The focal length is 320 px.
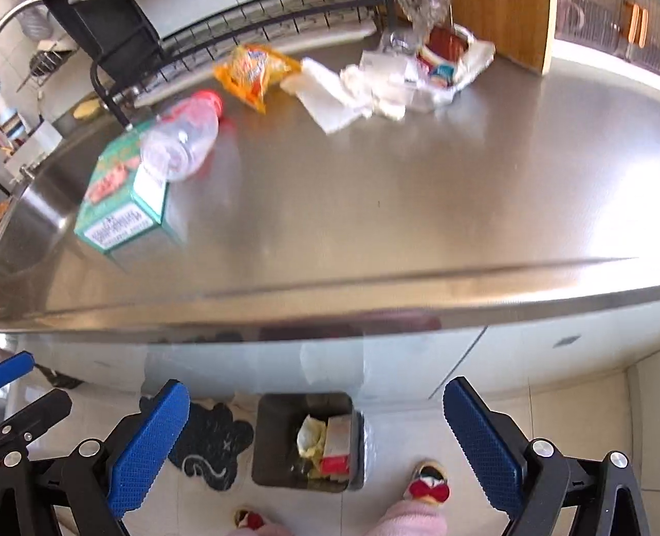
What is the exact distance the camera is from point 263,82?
280 millimetres

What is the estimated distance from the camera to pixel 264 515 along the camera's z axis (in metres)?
0.74

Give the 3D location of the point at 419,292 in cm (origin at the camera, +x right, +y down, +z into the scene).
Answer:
(4.8, 1.2, 16.5)

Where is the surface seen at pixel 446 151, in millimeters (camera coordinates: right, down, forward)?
(88, -88, 215)

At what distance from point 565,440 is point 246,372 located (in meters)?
0.96

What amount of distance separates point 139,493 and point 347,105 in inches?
11.39

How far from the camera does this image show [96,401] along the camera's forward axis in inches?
42.59

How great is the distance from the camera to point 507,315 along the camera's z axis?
0.528 feet

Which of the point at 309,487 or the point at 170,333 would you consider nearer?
the point at 170,333

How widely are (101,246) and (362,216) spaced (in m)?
0.24

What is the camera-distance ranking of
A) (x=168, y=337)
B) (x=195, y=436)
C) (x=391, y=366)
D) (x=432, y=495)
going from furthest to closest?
(x=195, y=436) → (x=432, y=495) → (x=391, y=366) → (x=168, y=337)

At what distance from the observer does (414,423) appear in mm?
819

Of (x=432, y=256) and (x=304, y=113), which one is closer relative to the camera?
(x=432, y=256)

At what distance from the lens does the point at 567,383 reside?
2.455 feet

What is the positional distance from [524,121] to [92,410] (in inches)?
67.80

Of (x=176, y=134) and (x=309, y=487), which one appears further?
(x=309, y=487)

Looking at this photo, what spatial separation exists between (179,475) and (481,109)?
1255 millimetres

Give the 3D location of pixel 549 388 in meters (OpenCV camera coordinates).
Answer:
(0.689, 0.353, 0.758)

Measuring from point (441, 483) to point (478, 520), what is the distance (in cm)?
20.2

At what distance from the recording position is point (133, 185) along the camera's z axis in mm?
216

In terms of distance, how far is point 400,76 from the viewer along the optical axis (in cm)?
21.4

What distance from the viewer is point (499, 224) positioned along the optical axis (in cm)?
17.6

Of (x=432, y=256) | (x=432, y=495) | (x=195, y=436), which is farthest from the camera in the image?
(x=195, y=436)
